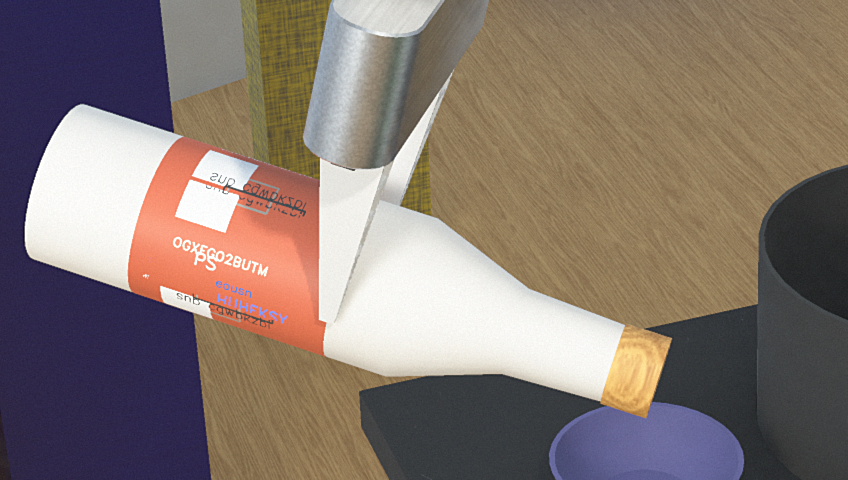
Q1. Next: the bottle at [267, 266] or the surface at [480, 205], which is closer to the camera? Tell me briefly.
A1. The bottle at [267, 266] sits closer.

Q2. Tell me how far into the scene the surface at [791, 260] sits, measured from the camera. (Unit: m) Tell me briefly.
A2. It's about 1.32 meters away.

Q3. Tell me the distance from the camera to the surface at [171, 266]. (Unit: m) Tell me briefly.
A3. The depth is 0.81 meters.

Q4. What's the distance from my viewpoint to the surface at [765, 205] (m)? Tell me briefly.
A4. It's about 3.39 meters away.

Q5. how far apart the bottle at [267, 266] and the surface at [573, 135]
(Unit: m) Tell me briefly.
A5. It comes to 2.83 meters.

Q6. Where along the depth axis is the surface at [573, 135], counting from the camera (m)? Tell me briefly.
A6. Somewhere near 3.61 meters.

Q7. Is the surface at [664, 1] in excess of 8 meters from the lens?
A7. No.

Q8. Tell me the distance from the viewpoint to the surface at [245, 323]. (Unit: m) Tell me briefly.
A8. It's roughly 0.82 meters from the lens.

